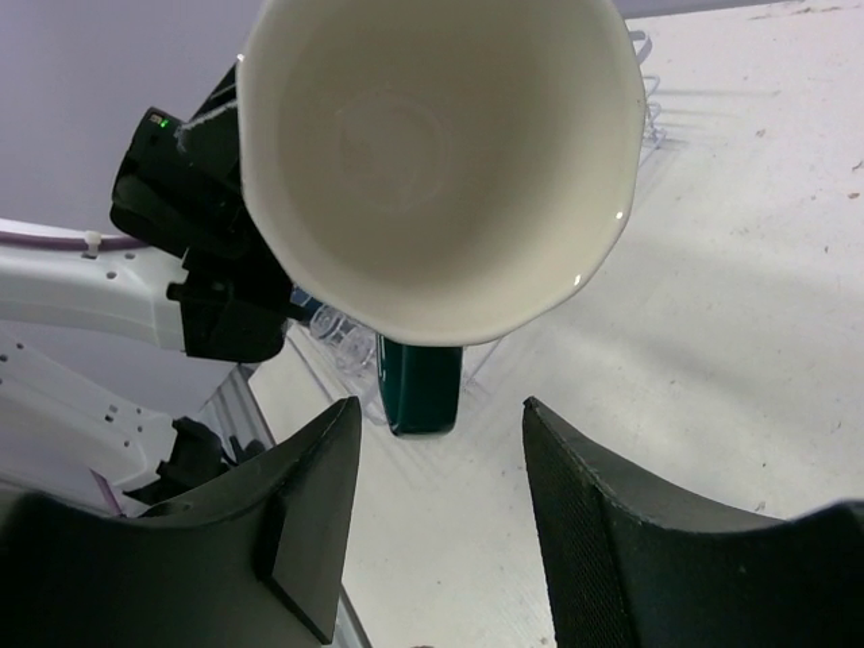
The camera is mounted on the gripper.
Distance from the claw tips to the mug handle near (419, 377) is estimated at 1.7 cm.
